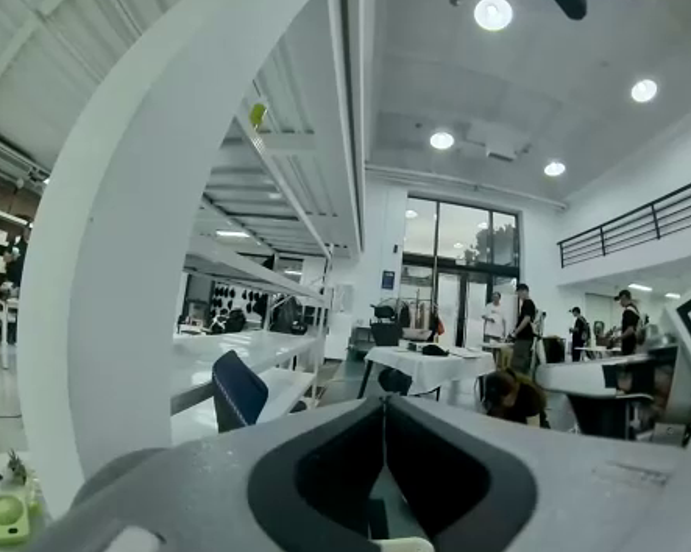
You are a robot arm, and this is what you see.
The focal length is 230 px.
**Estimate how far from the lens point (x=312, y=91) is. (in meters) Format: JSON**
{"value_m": 1.33}

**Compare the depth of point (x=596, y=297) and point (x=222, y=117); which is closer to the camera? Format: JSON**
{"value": "point (x=222, y=117)"}

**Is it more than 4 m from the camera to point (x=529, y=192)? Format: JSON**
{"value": true}

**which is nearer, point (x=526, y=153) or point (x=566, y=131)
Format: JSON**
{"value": "point (x=566, y=131)"}

